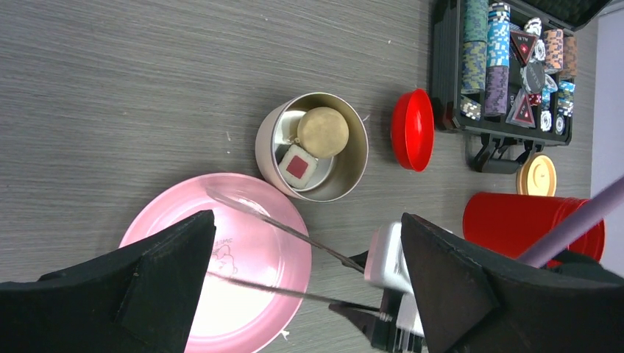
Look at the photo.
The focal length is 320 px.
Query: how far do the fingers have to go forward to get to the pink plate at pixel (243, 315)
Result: roughly 2.8 centimeters
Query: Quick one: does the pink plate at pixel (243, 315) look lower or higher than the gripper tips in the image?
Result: lower
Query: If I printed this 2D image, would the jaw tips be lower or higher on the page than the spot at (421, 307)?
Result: higher
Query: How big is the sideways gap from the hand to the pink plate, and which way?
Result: left by 7.4 centimeters
